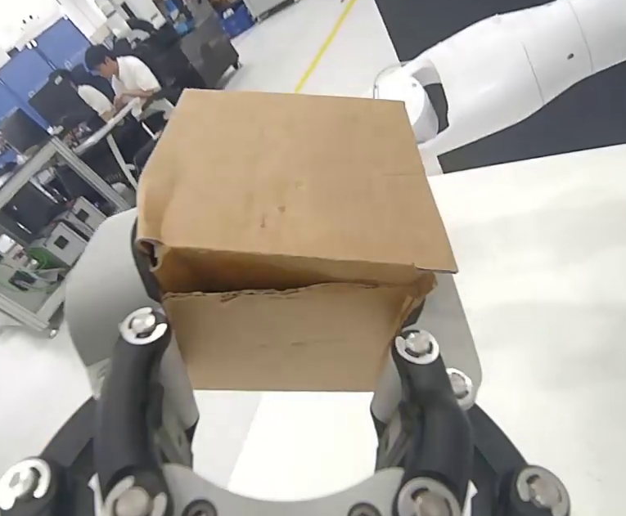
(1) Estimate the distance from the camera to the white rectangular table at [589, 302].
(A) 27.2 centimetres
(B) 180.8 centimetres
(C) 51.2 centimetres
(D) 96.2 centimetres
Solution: (C)
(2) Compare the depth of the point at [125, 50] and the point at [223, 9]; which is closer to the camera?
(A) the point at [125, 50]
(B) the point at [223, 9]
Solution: (A)
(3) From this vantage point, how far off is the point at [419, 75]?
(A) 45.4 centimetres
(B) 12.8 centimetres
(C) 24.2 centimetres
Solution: (A)
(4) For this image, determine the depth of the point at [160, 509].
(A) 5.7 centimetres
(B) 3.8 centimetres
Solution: (A)
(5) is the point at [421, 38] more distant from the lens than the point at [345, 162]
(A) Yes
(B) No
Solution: (A)
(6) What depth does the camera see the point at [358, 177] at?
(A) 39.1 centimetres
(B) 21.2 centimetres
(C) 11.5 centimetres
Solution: (C)
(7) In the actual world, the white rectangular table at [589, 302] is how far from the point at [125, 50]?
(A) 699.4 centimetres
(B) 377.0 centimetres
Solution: (B)
